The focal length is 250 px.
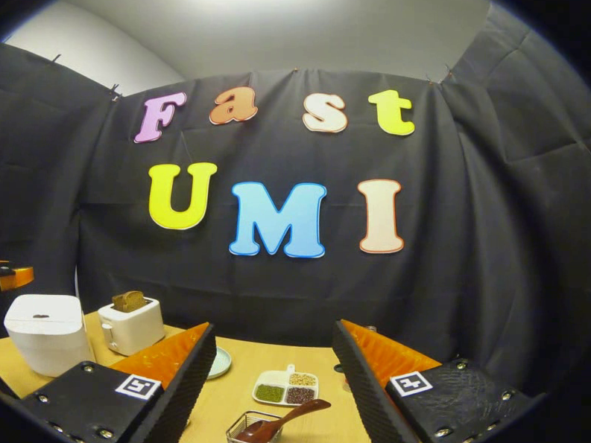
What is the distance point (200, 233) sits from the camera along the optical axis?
861mm

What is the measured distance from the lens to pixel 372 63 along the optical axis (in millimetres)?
1739

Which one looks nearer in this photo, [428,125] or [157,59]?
[428,125]

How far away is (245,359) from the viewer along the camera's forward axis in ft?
1.887

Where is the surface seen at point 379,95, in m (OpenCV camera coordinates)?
(0.408, -0.662, 0.917)

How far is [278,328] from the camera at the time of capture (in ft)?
2.586

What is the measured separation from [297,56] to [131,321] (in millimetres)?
2670

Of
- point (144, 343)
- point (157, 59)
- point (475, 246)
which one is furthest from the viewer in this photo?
point (157, 59)

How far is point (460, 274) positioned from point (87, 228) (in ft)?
5.477

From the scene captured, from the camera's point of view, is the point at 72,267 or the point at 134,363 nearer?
the point at 134,363

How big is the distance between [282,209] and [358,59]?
6.768ft

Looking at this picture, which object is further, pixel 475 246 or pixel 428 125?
pixel 428 125

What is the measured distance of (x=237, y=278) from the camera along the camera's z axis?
82.8 cm

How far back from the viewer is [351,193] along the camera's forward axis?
2.777 feet

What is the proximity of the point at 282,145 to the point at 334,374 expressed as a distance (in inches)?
35.54

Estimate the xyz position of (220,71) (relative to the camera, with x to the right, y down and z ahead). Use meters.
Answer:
(-0.842, -2.052, 2.216)

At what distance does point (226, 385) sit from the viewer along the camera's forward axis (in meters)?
0.435

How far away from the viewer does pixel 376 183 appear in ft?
2.772

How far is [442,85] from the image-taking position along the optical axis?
88.6cm

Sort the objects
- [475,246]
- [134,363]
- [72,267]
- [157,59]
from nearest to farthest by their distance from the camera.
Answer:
[134,363] → [475,246] → [72,267] → [157,59]

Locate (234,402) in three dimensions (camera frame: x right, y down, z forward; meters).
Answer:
(-0.122, 0.458, 0.368)

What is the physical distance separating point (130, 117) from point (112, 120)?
15.7 cm

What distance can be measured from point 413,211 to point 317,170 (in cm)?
40.2
